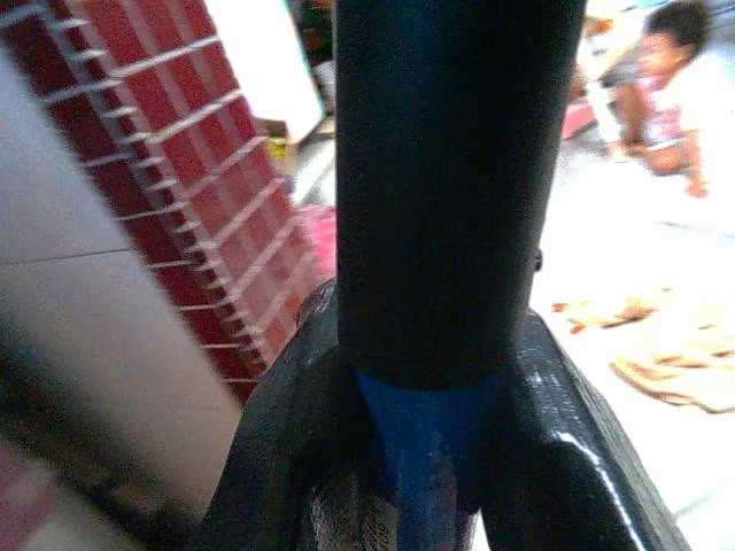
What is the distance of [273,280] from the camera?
18.89 inches

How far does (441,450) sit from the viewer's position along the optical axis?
6.1 cm

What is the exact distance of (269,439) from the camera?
0.060 meters

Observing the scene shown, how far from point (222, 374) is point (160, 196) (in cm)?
21.8

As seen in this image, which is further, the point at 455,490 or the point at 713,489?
the point at 713,489

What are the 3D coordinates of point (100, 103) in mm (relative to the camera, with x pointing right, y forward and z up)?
(-182, 321, 114)

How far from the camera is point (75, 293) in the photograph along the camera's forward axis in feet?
1.596

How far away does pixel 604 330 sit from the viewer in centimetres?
111.7

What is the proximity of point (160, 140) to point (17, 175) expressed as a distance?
143mm

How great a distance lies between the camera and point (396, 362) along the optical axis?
0.058 metres

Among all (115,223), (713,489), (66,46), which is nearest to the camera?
(66,46)

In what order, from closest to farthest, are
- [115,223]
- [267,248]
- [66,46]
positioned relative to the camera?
1. [66,46]
2. [115,223]
3. [267,248]

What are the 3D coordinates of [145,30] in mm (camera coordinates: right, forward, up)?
(-161, 343, 176)

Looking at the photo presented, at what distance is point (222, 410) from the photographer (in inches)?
21.71

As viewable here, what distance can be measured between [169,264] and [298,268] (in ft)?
0.499

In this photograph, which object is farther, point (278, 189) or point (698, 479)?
point (698, 479)

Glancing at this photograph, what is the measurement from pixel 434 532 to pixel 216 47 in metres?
0.449

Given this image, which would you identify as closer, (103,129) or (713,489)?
(103,129)

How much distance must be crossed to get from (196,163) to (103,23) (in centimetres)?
11.2

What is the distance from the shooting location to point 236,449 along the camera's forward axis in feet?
0.208

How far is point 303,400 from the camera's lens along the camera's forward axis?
61 millimetres

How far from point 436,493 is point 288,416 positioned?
0.023m

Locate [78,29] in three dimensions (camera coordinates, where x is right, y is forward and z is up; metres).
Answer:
(-0.180, 0.294, 0.151)
